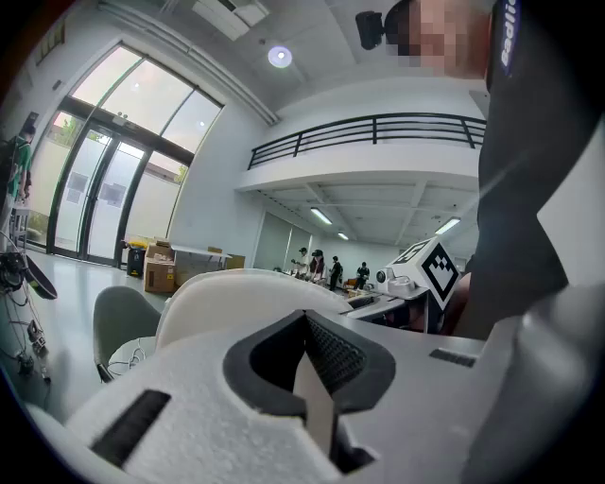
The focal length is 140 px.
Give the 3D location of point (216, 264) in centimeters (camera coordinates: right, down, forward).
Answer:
(-198.4, 54.4, 298.7)

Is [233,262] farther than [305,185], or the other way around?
[233,262]

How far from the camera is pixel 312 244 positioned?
626.0 centimetres

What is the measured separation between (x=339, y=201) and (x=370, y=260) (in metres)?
3.463

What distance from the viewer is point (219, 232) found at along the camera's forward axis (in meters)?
3.234

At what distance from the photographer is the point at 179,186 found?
2.457 meters

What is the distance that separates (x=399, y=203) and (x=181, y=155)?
16.230 feet

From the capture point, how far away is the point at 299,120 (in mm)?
3014

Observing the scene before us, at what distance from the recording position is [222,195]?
3.152 metres

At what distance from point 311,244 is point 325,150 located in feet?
14.584

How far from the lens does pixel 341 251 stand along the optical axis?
6.302m

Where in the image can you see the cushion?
(314, 403)

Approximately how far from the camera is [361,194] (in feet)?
9.391

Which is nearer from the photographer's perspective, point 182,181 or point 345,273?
point 182,181

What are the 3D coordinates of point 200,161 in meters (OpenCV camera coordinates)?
(-2.291, -1.793, 2.560)

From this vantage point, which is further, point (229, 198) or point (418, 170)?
point (229, 198)

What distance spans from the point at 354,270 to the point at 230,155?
6.078 metres

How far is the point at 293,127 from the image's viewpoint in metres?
3.055
